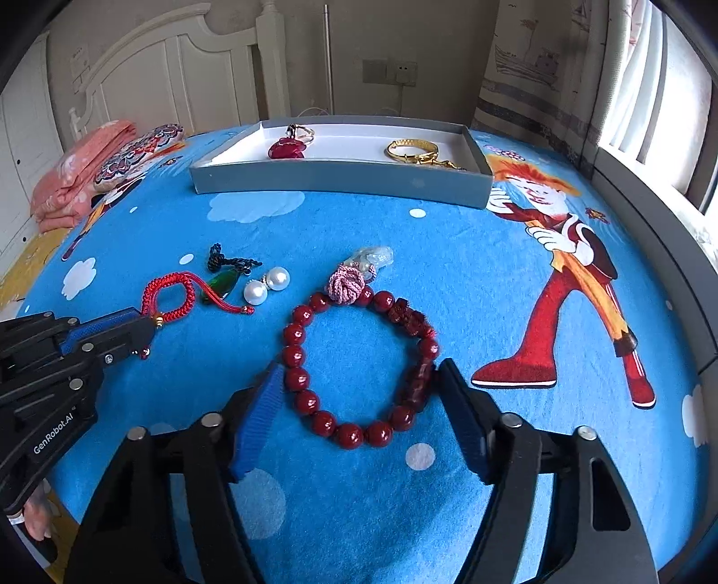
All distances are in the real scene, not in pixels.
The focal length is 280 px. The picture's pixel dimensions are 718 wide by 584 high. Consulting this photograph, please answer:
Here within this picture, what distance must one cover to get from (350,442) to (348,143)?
32.3 centimetres

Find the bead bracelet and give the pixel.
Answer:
(359,364)

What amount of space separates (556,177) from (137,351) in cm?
47.3

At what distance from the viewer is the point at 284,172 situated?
216 mm

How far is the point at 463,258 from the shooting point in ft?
0.566

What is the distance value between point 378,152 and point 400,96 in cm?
67.6

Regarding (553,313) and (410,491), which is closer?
(410,491)

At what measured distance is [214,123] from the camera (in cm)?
81.7

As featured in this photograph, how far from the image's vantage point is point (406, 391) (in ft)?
0.365

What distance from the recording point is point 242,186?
233 mm

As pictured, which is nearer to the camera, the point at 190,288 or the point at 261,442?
the point at 261,442

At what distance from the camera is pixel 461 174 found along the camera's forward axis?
0.191 meters

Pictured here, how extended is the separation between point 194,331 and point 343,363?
0.296ft

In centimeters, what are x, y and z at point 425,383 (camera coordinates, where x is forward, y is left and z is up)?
(11.2, -2.8, -3.7)

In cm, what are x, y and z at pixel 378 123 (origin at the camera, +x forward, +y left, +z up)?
(31.3, -2.3, 22.9)

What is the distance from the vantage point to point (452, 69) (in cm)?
62.2

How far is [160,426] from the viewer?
10.2 centimetres
